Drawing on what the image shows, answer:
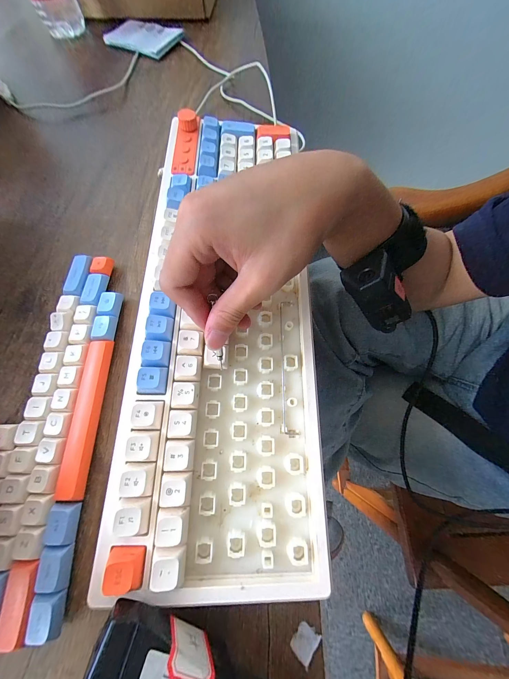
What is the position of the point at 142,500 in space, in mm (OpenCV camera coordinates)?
(-66, 94, 138)

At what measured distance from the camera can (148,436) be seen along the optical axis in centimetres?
14.7

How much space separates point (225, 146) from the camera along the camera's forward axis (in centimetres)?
23.6

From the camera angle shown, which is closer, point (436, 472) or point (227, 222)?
point (227, 222)

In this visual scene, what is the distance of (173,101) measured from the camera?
325 mm

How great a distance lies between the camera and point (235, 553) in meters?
0.141

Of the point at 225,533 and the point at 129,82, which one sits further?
the point at 129,82

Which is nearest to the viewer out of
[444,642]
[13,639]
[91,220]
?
[13,639]

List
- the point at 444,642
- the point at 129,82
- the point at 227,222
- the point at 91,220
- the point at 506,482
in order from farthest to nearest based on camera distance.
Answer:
the point at 444,642 > the point at 129,82 > the point at 506,482 > the point at 91,220 > the point at 227,222

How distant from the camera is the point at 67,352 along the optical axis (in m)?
0.193

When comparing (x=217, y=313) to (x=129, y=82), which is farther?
(x=129, y=82)

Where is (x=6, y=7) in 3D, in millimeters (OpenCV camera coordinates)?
(-507, -678, 479)

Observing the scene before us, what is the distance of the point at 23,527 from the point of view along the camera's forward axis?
15.2 cm

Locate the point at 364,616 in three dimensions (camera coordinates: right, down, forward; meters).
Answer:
(0.325, 0.817, 0.693)

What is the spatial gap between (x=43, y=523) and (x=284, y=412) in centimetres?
17.4

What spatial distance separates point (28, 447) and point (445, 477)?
483 millimetres

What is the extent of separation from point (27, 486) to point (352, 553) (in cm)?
95.8

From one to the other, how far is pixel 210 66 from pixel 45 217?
1.095ft

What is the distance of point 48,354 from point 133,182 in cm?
20.9

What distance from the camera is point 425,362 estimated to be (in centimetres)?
34.2

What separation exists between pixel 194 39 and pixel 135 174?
35.0cm

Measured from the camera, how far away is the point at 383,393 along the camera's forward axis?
14.38 inches

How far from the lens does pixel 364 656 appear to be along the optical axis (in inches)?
26.64
